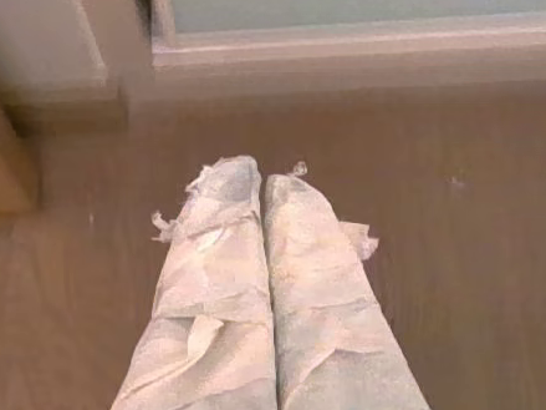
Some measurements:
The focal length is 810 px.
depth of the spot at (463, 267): 73.3 cm
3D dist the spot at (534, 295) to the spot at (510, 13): 25.4 cm
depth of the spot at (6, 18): 65.6 cm
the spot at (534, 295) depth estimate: 72.2 cm
